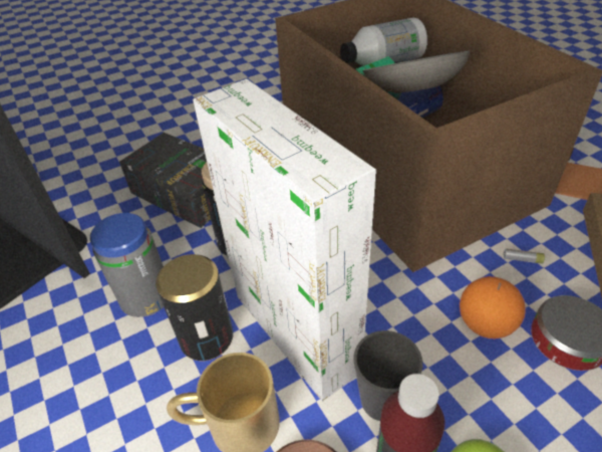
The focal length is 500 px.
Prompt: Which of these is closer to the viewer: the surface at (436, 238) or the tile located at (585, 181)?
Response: The surface at (436, 238).

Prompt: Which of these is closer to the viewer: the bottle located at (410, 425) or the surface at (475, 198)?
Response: The bottle located at (410, 425).

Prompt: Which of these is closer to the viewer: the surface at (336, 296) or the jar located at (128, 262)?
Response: The surface at (336, 296).

